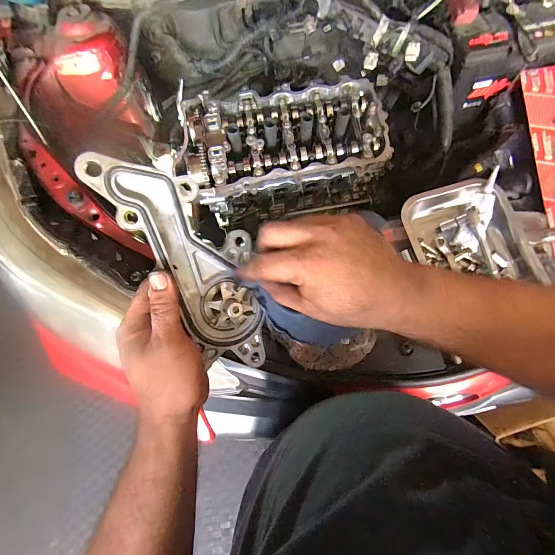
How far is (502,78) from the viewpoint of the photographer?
0.744 m

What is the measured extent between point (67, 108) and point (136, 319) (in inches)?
30.10

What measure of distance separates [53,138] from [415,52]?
83.3cm

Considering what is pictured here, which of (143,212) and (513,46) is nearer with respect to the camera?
(143,212)

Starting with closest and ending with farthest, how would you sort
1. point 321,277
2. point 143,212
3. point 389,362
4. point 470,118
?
point 321,277
point 143,212
point 389,362
point 470,118

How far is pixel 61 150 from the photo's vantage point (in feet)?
2.541

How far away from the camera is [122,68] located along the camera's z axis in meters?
0.771

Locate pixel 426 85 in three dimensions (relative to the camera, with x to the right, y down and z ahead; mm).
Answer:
(342, -442, 755)

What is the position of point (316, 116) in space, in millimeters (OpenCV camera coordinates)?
(90, -368, 748)

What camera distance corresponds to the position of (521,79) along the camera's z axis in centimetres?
71.4

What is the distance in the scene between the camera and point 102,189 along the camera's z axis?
0.248 meters

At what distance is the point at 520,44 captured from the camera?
0.664 meters

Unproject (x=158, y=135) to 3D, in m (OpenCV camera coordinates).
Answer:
(-0.327, -0.392, 0.904)

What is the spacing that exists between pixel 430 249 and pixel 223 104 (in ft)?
1.831

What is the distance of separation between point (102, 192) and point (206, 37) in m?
0.929

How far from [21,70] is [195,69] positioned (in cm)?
38.3

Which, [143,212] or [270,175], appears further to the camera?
[270,175]

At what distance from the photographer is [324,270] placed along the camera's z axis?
22.2cm

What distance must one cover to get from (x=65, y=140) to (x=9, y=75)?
14.9cm

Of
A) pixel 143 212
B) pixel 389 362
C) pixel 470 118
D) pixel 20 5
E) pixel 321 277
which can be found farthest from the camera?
pixel 470 118

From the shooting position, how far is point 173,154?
924 mm

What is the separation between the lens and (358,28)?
2.358 ft

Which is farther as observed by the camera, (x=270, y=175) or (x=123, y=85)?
(x=123, y=85)
